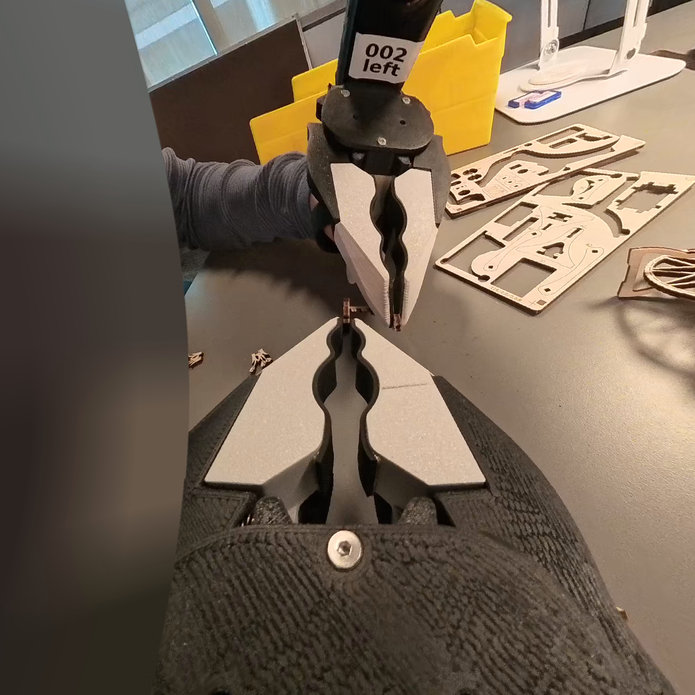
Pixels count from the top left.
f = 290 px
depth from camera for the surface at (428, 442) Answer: 0.074m
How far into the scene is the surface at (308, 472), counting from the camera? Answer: 0.069m
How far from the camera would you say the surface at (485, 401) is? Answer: 0.162m
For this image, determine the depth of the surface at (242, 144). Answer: 2.402m
